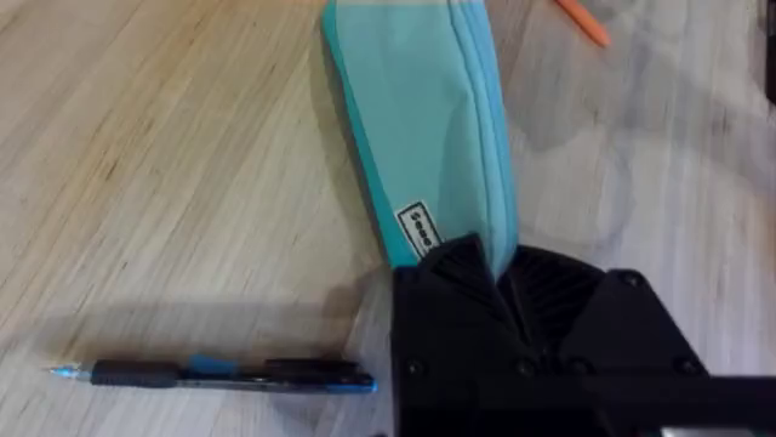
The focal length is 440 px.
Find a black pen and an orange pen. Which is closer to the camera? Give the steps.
Black pen: pixel (330, 376), depth ≈ 22.0 cm
Orange pen: pixel (586, 20), depth ≈ 36.6 cm
Comparison: 22.0 < 36.6
Closer: black pen
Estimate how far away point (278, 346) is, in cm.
22.6
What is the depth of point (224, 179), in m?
0.24
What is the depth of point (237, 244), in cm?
23.6
